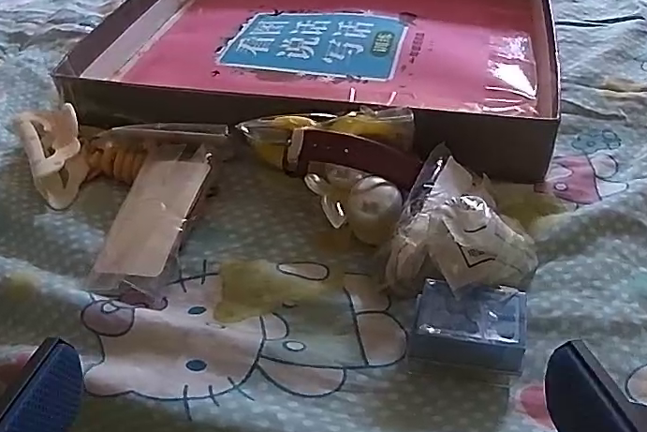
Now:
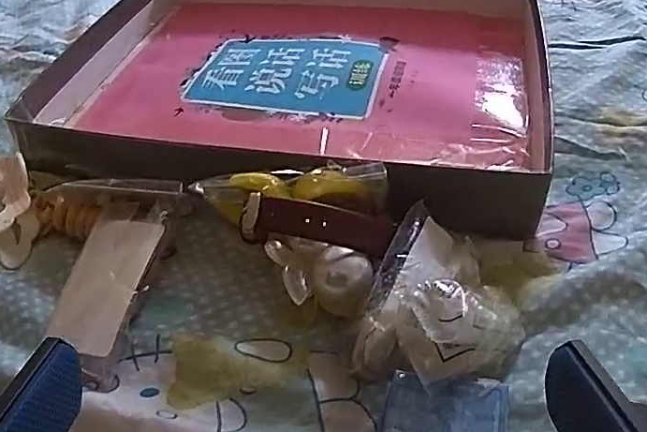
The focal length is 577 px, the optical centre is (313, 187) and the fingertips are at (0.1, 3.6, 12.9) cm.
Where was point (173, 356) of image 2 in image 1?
[219, 277]
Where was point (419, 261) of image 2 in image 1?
[443, 191]
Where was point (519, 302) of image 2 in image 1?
[531, 232]
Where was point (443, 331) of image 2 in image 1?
[469, 240]
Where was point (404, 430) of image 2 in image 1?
[436, 327]
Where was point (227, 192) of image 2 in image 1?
[270, 132]
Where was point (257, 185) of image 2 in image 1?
[298, 124]
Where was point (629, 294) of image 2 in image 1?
[631, 230]
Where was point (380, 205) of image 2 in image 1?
[407, 145]
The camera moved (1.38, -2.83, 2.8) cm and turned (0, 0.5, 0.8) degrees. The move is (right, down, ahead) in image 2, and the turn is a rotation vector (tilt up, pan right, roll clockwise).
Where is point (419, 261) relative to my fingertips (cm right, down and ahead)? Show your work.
Match in image 1: (443, 191)
Lens distortion: small
Corrected for the turn = (443, 191) rotated by (0, -0.5, -0.8) degrees = (438, 189)
Shift in y = 189 - 261 = -72 px
Pixels from centre = 189 - 187 = 2 px
Depth = (focal length * move down - pixels from centre * move ahead) / shift = (577 * (-2.83) - 2 * 2.8) / (-72) = (-1632.91 - 5.6) / (-72) = -1638.51 / (-72) = 22.8 cm
Right of the camera = (x - centre x) * depth / focal length = (419 - 313) * 22.8 / 577 = 4.2 cm
Down from the camera = (y - centre y) * depth / focal length = (261 - 187) * 22.8 / 577 = 2.9 cm
From the fingertips = (right, down, depth) - fingertips = (4.2, 2.9, 22.8) - (0.1, 3.6, 12.9) = (4.1, -0.7, 9.9) cm
Between the fingers? no
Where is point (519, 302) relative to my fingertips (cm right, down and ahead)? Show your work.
Match in image 1: (531, 232)
Lens distortion: large, but it has little effect on this depth
Corrected for the turn = (531, 232) rotated by (0, -0.5, -0.8) degrees = (526, 229)
Shift in y = 229 - 302 = -73 px
Pixels from centre = 229 - 187 = 42 px
Depth = (focal length * move down - pixels from centre * move ahead) / shift = (577 * (-2.83) - 42 * 2.8) / (-73) = (-1632.91 - 117.6) / (-73) = -1750.51 / (-73) = 24.0 cm
Right of the camera: about 9.1 cm
Down from the camera: about 5.1 cm
From the fingertips = (right, down, depth) - fingertips = (9.1, 5.1, 24.0) - (0.1, 3.6, 12.9) = (9.0, 1.5, 11.1) cm
Between the fingers? no
